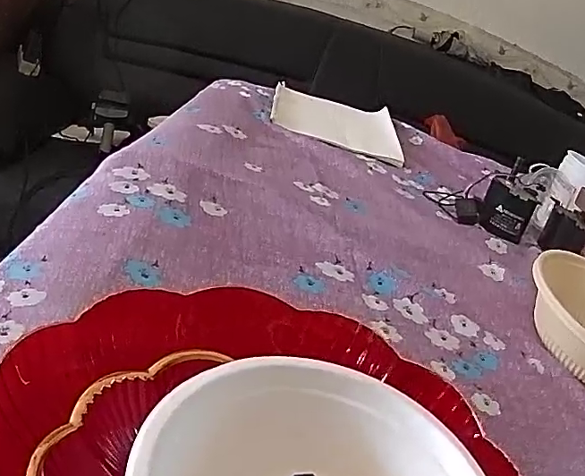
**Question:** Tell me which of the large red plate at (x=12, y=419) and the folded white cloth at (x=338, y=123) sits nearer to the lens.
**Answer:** the large red plate

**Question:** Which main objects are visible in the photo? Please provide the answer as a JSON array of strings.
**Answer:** ["floral tablecloth", "red scalloped tray", "white bowl", "cream container", "folded white cloth", "black box-shaped device", "cables", "dark sofa"]

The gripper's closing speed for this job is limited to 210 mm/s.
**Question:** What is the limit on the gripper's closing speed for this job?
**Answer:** 210 mm/s.

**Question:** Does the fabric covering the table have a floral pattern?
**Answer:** Yes, it does.

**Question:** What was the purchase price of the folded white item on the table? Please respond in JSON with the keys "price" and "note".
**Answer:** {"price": null, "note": "The purchase price cannot be determined from the photo."}

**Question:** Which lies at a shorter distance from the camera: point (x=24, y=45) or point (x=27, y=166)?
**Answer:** point (x=27, y=166)

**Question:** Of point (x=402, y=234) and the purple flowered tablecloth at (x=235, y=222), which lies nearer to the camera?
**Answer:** the purple flowered tablecloth at (x=235, y=222)

